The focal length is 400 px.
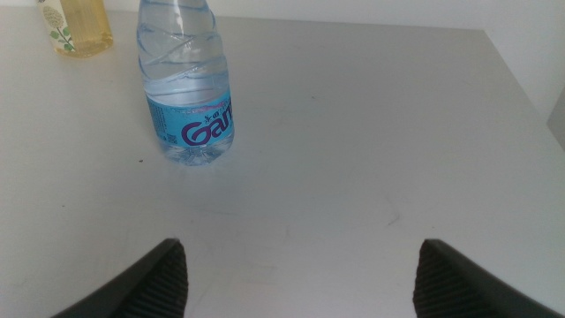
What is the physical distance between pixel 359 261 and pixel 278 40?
366mm

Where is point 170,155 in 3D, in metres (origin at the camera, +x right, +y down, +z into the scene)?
(-0.094, -0.002, 0.337)

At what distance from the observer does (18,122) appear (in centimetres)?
39.0

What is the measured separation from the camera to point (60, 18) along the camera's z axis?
466 mm

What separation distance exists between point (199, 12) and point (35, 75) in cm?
29.3

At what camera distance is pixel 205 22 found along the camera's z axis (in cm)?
28.5

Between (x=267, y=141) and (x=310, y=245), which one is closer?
(x=310, y=245)

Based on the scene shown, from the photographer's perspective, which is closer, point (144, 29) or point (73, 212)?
point (144, 29)

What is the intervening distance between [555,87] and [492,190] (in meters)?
0.424

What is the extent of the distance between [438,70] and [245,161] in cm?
28.4

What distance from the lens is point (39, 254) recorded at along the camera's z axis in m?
0.272

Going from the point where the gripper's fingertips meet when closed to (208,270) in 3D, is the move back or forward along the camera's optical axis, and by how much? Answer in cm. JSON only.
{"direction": "forward", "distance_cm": 14.6}

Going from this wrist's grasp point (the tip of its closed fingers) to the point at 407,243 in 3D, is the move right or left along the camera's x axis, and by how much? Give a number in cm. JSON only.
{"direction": "right", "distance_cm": 8.2}

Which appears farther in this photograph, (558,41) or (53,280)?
(558,41)

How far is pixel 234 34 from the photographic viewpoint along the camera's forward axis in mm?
561

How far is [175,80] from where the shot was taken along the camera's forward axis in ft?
0.927

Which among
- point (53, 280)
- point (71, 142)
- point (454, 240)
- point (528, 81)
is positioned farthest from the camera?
point (528, 81)

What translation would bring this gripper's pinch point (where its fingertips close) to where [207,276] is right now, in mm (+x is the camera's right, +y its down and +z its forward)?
(-55, 45, 142)

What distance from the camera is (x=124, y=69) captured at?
0.480 meters

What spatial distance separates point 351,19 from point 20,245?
1.648ft

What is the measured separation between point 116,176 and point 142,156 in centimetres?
3.0

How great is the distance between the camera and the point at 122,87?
0.448 m

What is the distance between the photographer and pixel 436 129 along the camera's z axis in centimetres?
39.4

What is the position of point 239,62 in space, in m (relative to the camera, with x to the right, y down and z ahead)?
(-0.053, -0.120, 0.497)

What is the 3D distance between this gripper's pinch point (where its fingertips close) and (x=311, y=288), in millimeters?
146

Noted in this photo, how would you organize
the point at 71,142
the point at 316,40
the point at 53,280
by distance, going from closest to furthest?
the point at 53,280 → the point at 71,142 → the point at 316,40

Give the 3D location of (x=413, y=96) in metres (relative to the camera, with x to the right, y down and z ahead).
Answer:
(0.144, -0.068, 0.440)
